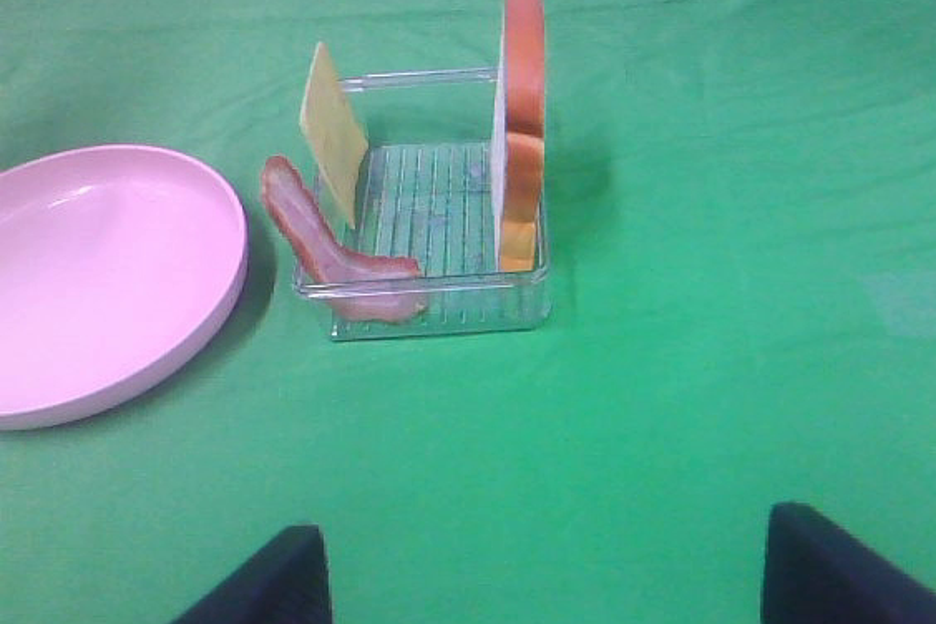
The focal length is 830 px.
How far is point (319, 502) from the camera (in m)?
0.401
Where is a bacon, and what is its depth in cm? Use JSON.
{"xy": [329, 263], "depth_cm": 45.0}
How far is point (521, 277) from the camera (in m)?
0.434
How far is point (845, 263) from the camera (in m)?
0.481
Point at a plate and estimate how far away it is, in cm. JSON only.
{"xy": [123, 238], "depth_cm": 51.6}
